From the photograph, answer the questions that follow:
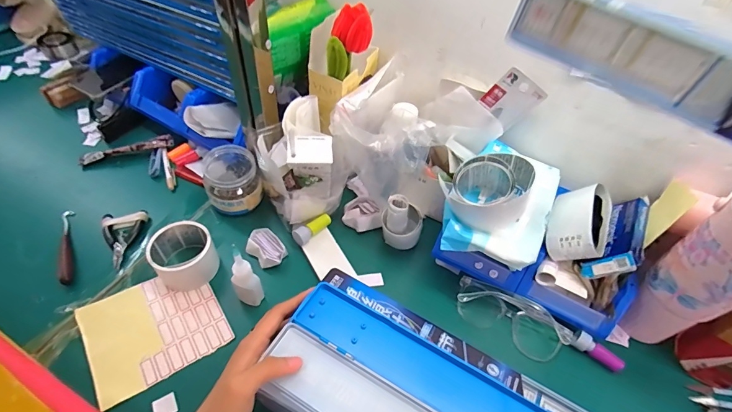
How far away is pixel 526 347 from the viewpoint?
18.61 inches

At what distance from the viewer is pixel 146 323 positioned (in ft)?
1.47

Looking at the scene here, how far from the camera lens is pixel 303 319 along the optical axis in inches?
14.26

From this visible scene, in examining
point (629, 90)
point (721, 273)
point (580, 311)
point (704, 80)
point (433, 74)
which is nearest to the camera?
point (704, 80)

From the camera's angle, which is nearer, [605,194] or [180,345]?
[180,345]

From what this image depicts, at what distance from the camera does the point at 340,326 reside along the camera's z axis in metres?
0.36

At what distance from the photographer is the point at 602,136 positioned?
0.48 metres

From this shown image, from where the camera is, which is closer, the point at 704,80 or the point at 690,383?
the point at 704,80

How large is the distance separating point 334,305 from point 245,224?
0.831 feet

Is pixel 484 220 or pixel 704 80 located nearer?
pixel 704 80

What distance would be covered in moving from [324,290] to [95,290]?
32.0cm

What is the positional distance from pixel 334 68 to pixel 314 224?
0.21m

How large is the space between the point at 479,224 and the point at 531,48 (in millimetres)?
193

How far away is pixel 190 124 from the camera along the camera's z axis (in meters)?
0.60

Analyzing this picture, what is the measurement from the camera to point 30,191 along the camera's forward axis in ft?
1.90

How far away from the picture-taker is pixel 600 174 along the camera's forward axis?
0.51 metres

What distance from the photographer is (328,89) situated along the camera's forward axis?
1.670 feet

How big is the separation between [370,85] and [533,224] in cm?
27.7

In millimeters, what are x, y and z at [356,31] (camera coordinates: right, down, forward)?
(-11, -198, 433)

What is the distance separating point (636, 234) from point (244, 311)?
0.49 meters

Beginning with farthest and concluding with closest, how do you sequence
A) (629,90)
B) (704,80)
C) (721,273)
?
(721,273)
(629,90)
(704,80)

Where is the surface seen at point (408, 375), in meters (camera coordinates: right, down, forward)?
(0.041, 0.163, 0.347)

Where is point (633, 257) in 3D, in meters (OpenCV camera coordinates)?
(0.299, 0.059, 0.412)
